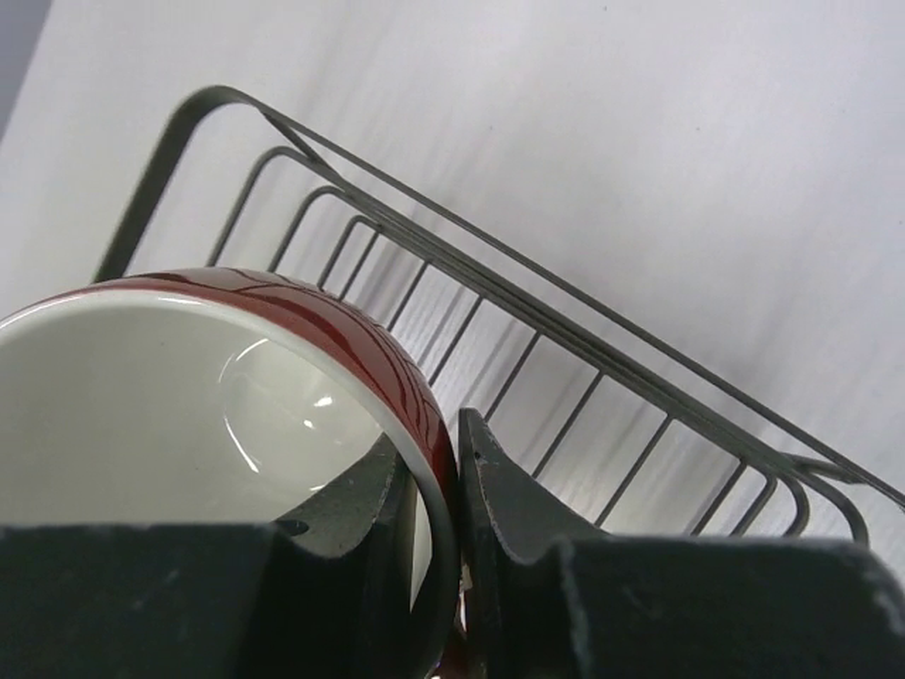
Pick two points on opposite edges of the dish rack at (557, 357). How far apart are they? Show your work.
Actual size ≈ 29.1 cm
Edge pixels: (144, 173), (867, 529)
Apparent size = √((867 − 144)² + (529 − 173)²) = 806 px
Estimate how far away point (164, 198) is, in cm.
34.5
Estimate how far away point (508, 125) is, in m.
0.261
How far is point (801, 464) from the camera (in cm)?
21.0
